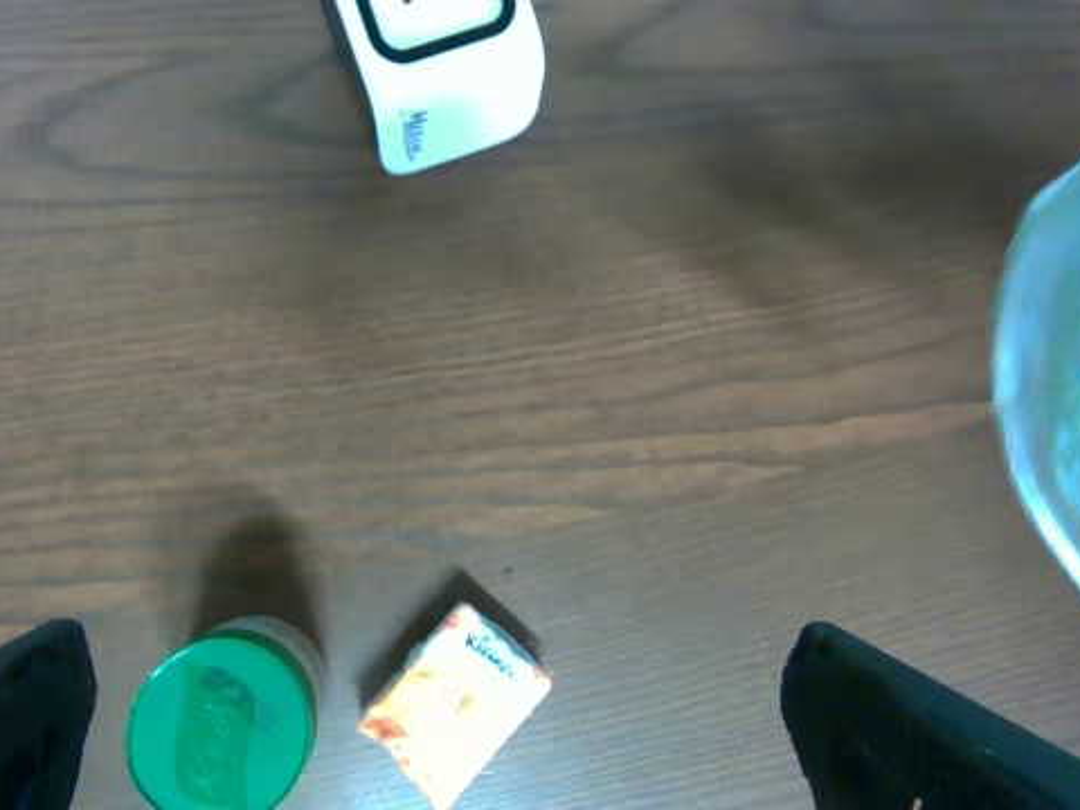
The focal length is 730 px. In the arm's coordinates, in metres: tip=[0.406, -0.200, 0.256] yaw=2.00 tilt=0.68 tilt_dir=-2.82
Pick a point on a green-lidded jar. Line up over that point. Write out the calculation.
Green-lidded jar: pixel (230, 698)
Where the gripper would land: (381, 595)
Gap right in the picture ≈ -0.055 m
Gap up in the picture ≈ -0.033 m
Picture right, in the arm's axes = (cos(yaw), sin(yaw)) = (cos(2.00), sin(2.00)) = (-0.416, 0.909)
Picture up, in the arm's axes = (-sin(yaw), cos(yaw)) = (-0.909, -0.416)
Move = gap right × picture right + gap up × picture up = -0.055 × (-0.416, 0.909) + (-0.033) × (-0.909, -0.416) = (0.053, -0.036) m
New position = tip + move = (0.406, -0.200) + (0.053, -0.036) = (0.459, -0.236) m
Distance to move = √(0.053² + (-0.036)²) = 0.064 m
Lined up before the move (within 0.02 m)? 0.064 ≥ 0.02, so no
